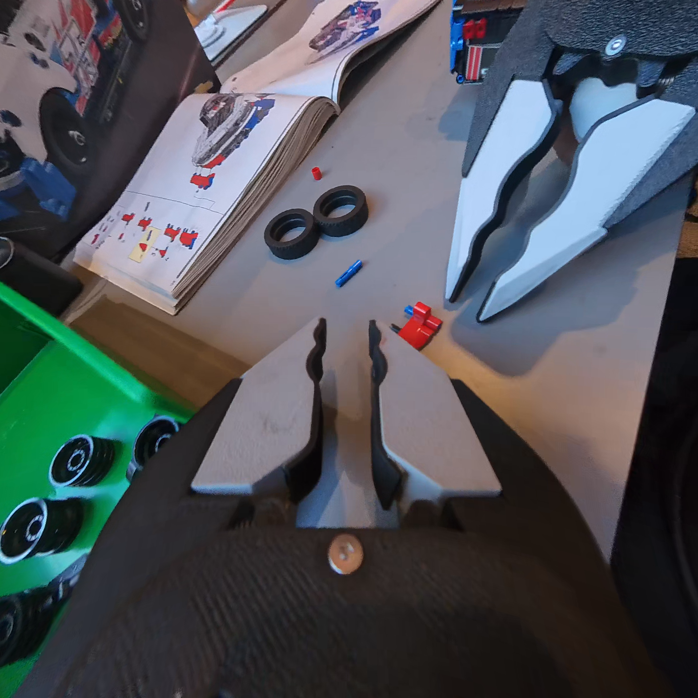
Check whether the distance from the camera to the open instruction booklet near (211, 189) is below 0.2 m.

no

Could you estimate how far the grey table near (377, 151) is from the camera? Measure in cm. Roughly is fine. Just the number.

27

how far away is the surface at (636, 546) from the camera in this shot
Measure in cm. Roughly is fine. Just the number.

19

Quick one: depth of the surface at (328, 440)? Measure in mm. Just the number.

165

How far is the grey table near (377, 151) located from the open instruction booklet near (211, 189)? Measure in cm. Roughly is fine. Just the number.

16

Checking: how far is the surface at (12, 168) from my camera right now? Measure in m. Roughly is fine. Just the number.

0.27

